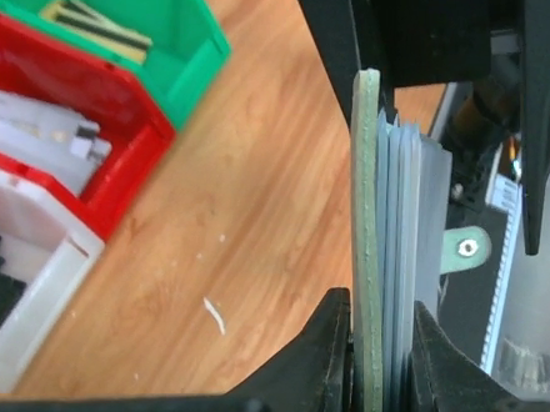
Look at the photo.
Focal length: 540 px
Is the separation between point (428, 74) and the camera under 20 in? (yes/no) yes
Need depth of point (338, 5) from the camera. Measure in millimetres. 158 mm
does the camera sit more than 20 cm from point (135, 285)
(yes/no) yes
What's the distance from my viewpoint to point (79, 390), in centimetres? 40.7 cm
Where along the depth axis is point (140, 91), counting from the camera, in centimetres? 46.7 cm
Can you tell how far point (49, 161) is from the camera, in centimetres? 47.2 cm
